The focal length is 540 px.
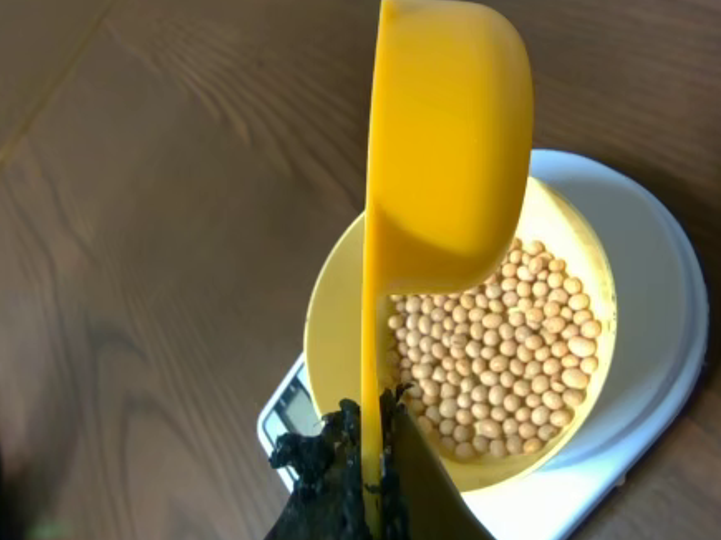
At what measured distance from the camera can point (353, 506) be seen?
6.8 cm

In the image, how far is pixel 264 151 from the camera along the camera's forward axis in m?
0.428

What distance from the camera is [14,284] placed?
612mm

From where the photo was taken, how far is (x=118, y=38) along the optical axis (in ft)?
2.323

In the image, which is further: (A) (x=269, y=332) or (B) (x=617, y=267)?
(A) (x=269, y=332)

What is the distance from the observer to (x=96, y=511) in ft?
1.267

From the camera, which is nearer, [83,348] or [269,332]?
[269,332]

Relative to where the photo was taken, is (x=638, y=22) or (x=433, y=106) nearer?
(x=433, y=106)

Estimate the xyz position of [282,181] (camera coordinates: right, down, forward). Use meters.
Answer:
(-0.059, -0.067, 0.402)

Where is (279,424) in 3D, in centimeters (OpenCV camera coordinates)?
(-4.5, 8.6, 30.1)

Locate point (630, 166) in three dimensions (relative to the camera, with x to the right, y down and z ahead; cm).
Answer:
(13.0, -5.0, 25.8)

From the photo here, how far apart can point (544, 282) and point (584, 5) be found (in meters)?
0.189

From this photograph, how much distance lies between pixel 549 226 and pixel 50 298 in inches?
20.28

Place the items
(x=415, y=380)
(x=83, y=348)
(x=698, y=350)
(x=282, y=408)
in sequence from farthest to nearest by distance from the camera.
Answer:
(x=83, y=348), (x=282, y=408), (x=415, y=380), (x=698, y=350)

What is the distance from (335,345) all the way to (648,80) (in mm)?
204

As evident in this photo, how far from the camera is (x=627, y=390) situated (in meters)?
0.191

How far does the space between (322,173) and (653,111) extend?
0.683ft

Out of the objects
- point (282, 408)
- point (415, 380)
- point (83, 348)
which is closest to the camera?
point (415, 380)

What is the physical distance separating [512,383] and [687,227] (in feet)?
0.352

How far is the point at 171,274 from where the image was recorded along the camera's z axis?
44.0 cm

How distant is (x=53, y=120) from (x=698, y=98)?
772mm

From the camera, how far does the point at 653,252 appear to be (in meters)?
0.202

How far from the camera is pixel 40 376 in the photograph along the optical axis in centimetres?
50.0
